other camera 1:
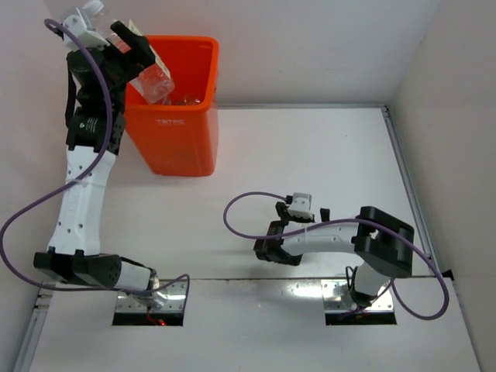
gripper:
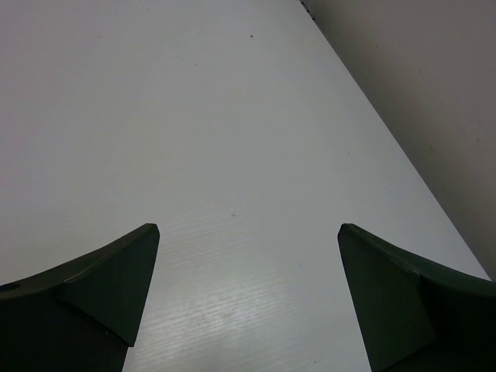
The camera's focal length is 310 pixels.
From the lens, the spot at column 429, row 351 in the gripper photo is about 7.6 centimetres away.
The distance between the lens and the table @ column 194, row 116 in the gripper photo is 36.7 centimetres.
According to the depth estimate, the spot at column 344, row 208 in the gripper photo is 37.2 centimetres from the camera.
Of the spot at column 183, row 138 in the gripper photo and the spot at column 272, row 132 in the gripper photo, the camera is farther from the spot at column 272, row 132 in the gripper photo.
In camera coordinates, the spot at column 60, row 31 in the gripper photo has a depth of 36.8 centimetres.
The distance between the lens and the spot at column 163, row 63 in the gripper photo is 39.9 centimetres.
